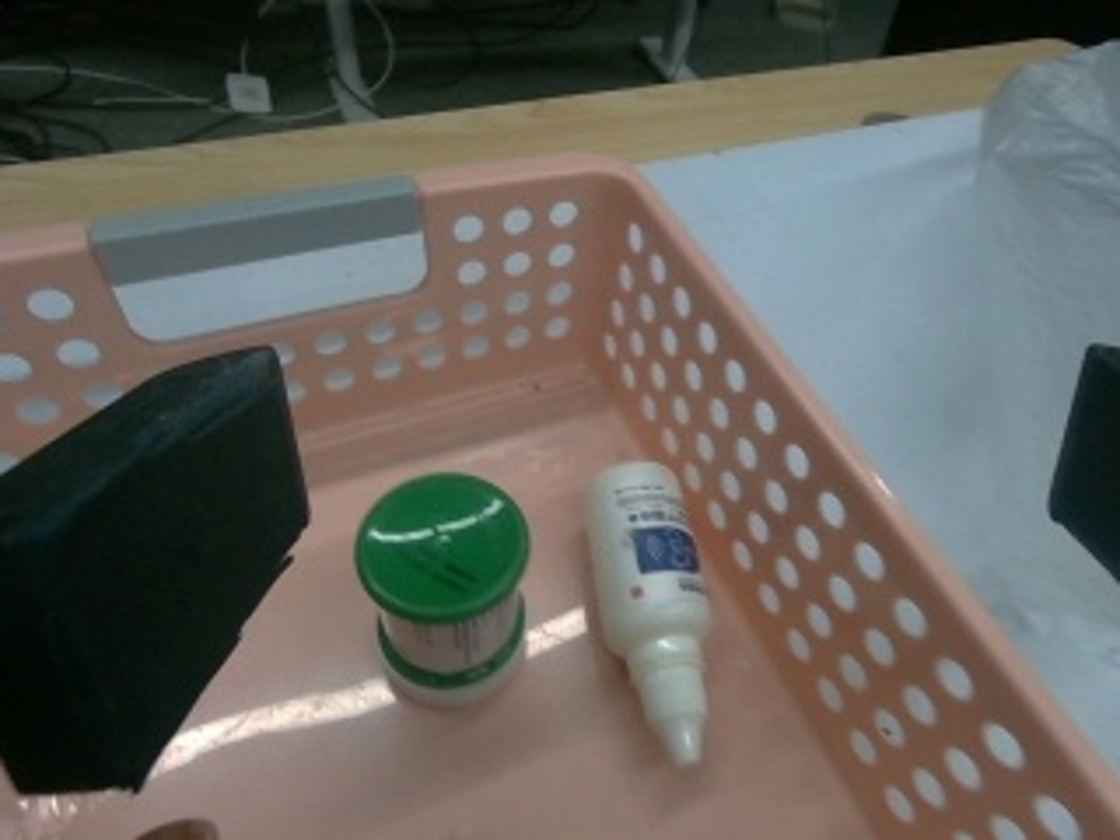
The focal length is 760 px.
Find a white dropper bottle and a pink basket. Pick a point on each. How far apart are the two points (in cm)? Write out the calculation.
White dropper bottle: at (652, 593), depth ≈ 20.1 cm
Pink basket: at (810, 526), depth ≈ 19.0 cm
Offset across the image ≈ 4.4 cm
Depth offset = 20.1 - 19.0 = 1.1 cm
Straight-line distance = √(offset across the image² + depth offset²) = √(4.4² + 1.1²) = 4.5 cm
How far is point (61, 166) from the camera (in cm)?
33.0
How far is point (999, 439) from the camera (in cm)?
29.5
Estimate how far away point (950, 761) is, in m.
0.166
